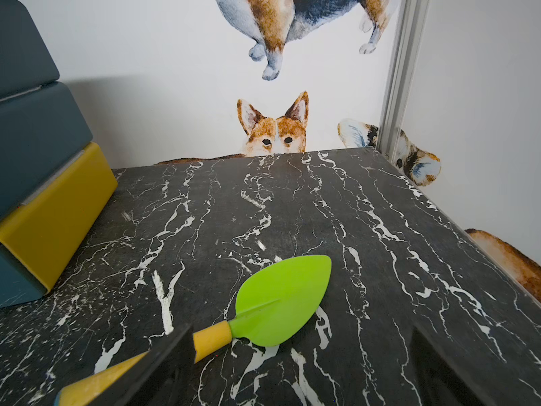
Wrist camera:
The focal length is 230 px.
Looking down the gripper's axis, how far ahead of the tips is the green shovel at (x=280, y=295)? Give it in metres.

0.097 metres.

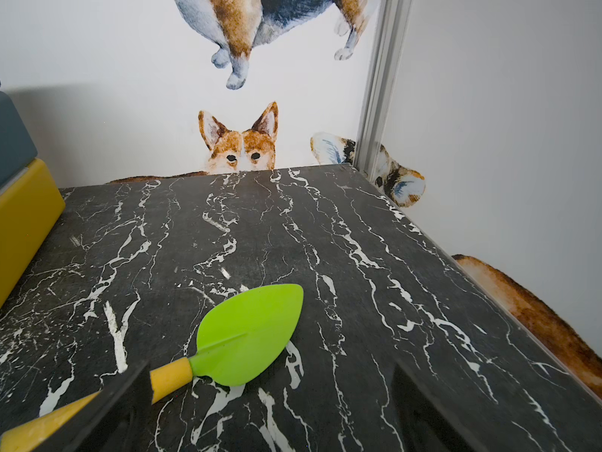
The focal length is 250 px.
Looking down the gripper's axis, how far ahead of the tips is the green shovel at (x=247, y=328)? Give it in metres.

0.097 metres.

